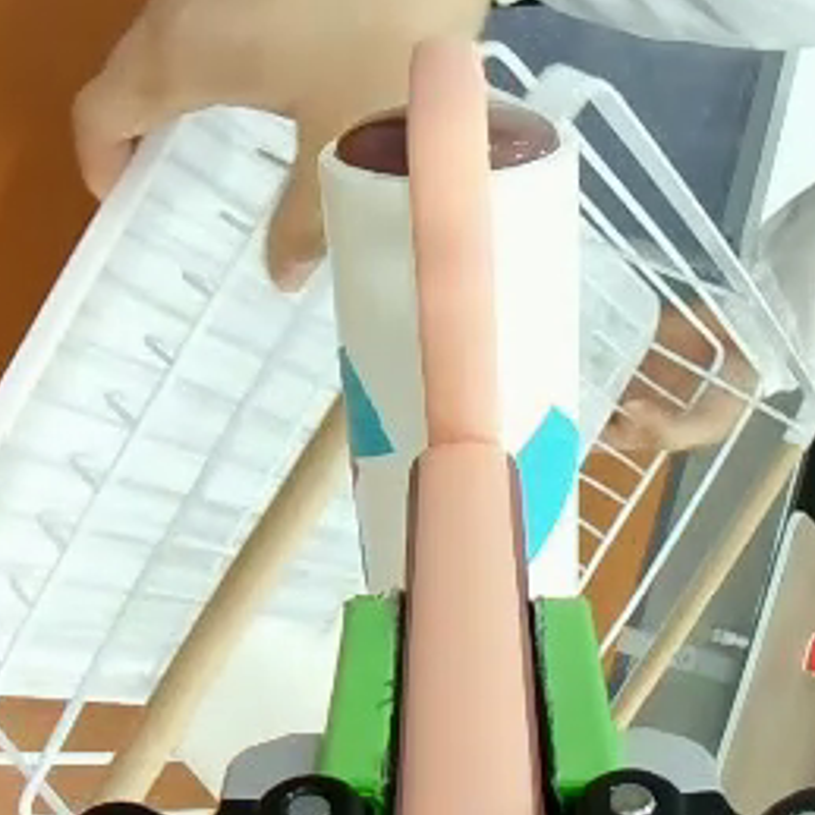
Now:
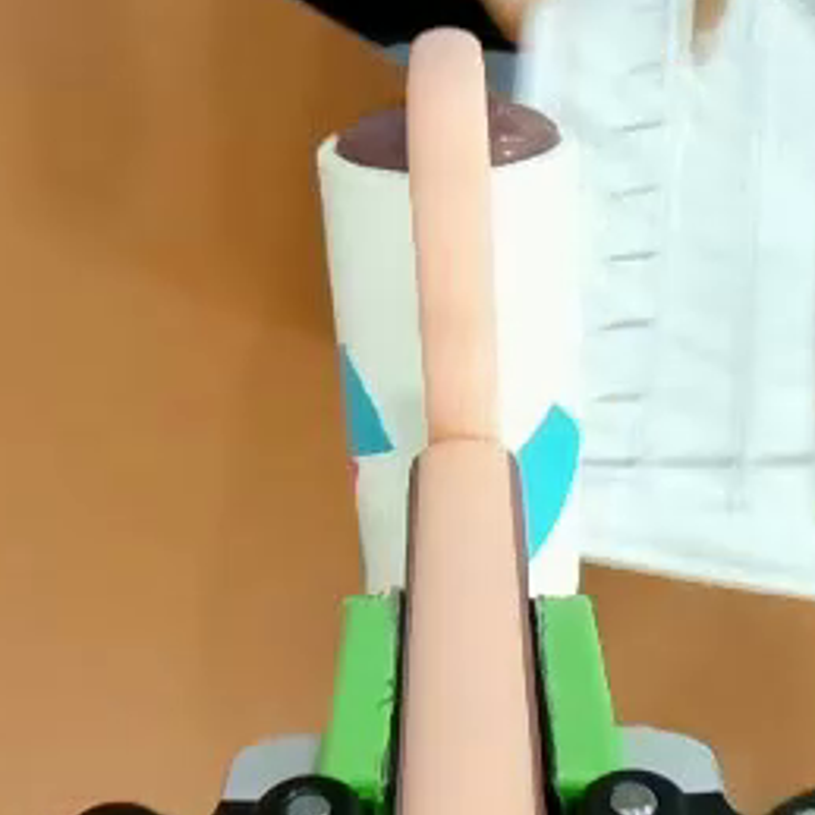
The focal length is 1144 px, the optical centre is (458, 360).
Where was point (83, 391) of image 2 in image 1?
out of view
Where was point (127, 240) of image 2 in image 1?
out of view
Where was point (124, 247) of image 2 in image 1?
out of view
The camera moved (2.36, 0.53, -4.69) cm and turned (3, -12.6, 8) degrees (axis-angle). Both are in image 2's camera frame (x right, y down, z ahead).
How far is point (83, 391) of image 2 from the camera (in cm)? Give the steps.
In image 1: out of view, so can't triangulate
Depth by eye: about 45.0 cm
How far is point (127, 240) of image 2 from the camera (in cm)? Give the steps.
In image 1: out of view, so can't triangulate
Depth by eye: about 46.3 cm
